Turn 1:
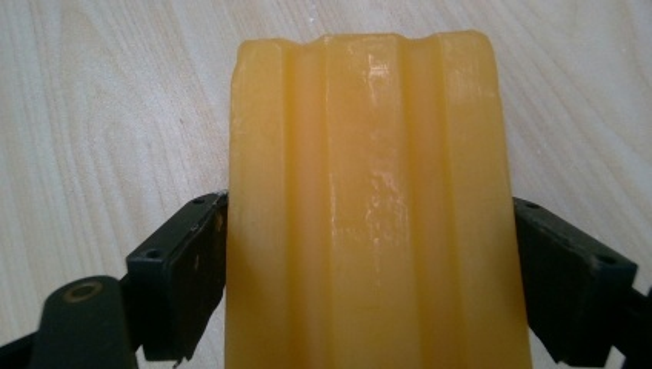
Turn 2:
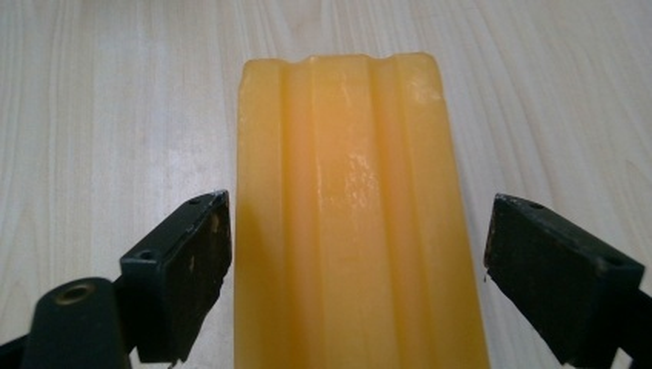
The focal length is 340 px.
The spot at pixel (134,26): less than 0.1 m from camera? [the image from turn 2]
No
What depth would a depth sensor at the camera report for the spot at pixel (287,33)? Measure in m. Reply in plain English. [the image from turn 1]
I'd say 0.124 m.
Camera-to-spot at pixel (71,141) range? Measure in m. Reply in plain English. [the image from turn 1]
Roughly 0.120 m from the viewpoint.
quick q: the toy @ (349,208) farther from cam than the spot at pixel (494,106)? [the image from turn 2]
No
